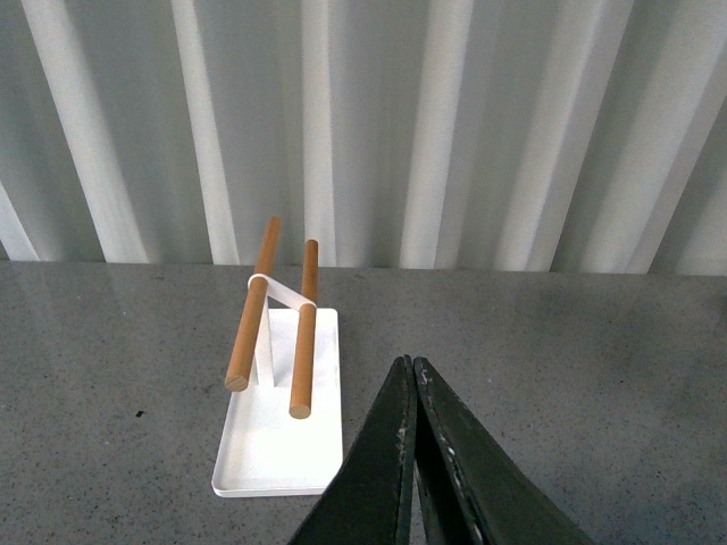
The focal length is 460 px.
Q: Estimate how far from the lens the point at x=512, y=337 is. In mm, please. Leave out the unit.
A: 567
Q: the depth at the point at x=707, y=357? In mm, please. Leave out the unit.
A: 556
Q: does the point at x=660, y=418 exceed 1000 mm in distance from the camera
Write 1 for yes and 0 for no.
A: 0
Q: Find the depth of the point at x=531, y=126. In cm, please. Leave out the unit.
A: 61.2
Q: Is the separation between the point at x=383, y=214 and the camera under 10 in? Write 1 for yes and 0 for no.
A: 0
